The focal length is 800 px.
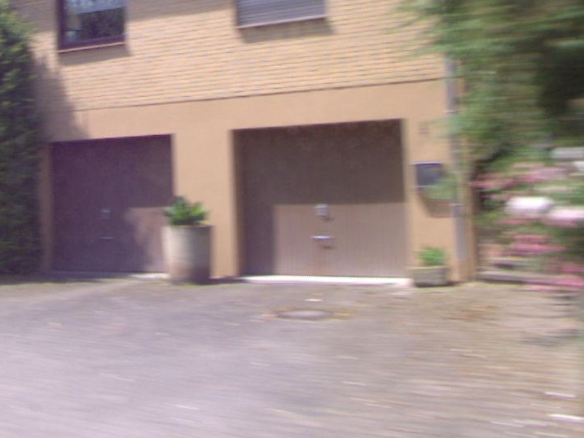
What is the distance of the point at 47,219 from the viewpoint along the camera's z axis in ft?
43.1

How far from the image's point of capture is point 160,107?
12.3 m

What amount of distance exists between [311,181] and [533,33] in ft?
26.5

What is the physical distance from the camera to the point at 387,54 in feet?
37.2

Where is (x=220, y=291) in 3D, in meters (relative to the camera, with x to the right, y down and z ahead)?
(-0.97, 0.92, 10.84)

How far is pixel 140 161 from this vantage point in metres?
12.8

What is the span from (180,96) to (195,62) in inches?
21.5

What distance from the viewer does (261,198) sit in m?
12.3

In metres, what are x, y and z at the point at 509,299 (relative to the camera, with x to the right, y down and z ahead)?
(2.20, 0.79, 9.33)

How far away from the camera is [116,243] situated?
12934 mm

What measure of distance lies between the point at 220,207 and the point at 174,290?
1.79 m

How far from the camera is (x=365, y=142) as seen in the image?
11.8 m

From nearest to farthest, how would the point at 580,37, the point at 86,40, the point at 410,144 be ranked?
1. the point at 580,37
2. the point at 410,144
3. the point at 86,40

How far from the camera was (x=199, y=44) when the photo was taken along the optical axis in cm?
1206

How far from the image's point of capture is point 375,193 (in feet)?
38.8

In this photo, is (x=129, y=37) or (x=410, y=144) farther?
(x=129, y=37)

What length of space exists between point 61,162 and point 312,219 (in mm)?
4374

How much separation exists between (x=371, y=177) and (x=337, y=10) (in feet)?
7.57

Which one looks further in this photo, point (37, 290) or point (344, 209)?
point (344, 209)

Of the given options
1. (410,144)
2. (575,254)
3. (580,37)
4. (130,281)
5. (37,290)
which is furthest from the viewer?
(130,281)

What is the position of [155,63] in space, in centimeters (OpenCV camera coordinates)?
(-210, -233, 1229)

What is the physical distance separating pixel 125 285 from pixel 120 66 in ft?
11.3

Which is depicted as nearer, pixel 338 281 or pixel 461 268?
pixel 461 268
